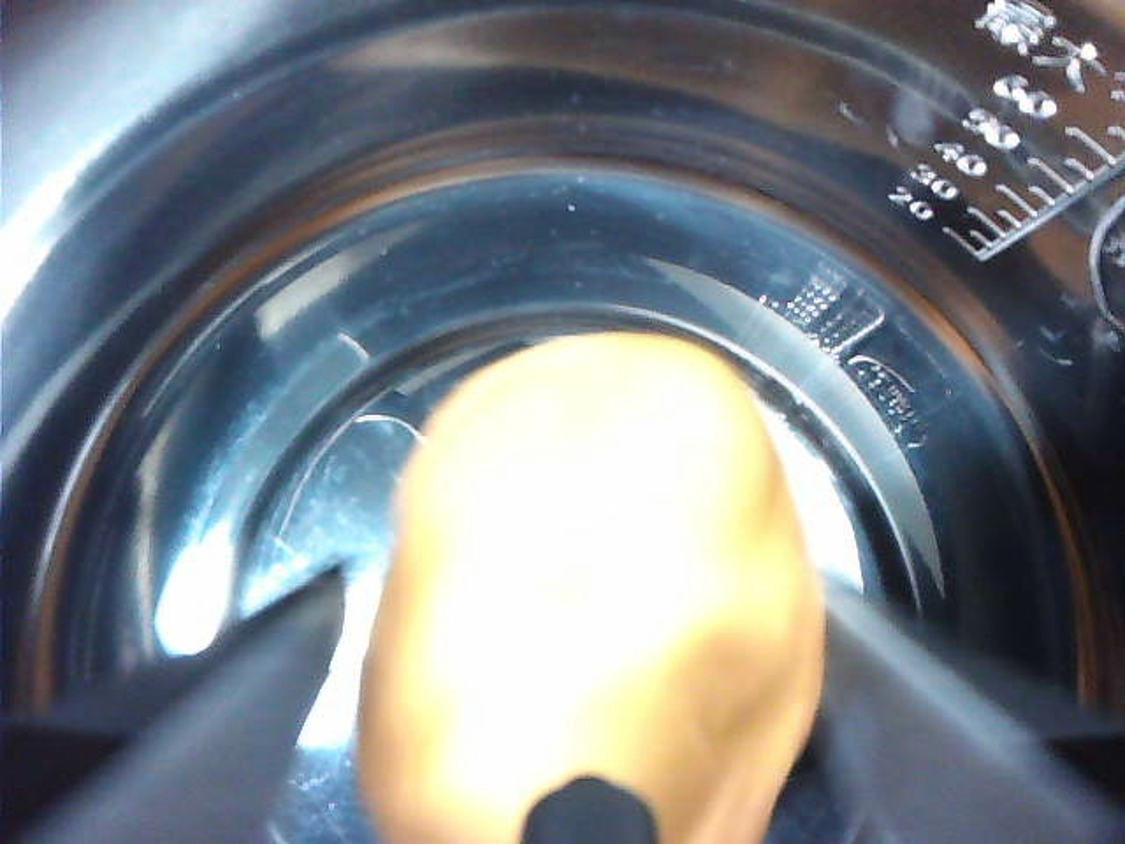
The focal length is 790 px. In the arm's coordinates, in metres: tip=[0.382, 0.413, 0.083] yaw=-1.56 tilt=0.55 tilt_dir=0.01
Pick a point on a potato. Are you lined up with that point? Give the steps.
Potato: at (589, 607)
Where the gripper would land: (575, 572)
Offset right in the picture ≈ 0.002 m
Offset up in the picture ≈ -0.004 m
Picture right, in the arm's axes = (cos(yaw), sin(yaw)) = (cos(-1.56), sin(-1.56)) = (0.011, -1.000)
Picture up, in the arm's axes = (-sin(yaw), cos(yaw)) = (1.000, 0.011)
Move = offset right * picture right + offset up * picture up = 0.002 * (0.011, -1.000) + (-0.004) * (1.000, 0.011) = (-0.004, -0.002) m
New position = tip + move = (0.382, 0.413) + (-0.004, -0.002) = (0.378, 0.411) m
Distance to move = sqrt((-0.004)^2 + (-0.002)^2) = 0.004 m
Lined up (within 0.02 m)? 0.004 < 0.02, so yes
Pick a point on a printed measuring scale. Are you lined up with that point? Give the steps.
Printed measuring scale: at (1029, 123)
Where the gripper would land: (575, 572)
Offset right in the picture ≈ 0.058 m
Offset up in the picture ≈ 0.057 m
Picture right, in the arm's axes = (cos(yaw), sin(yaw)) = (cos(-1.56), sin(-1.56)) = (0.011, -1.000)
Picture up, in the arm's axes = (-sin(yaw), cos(yaw)) = (1.000, 0.011)
Move = offset right * picture right + offset up * picture up = 0.058 * (0.011, -1.000) + 0.057 * (1.000, 0.011) = (0.058, -0.057) m
New position = tip + move = (0.382, 0.413) + (0.058, -0.057) = (0.440, 0.356) m
Distance to move = sqrt(0.058^2 + (-0.057)^2) = 0.081 m
Lined up (within 0.02 m)? 0.081 >= 0.02, so no
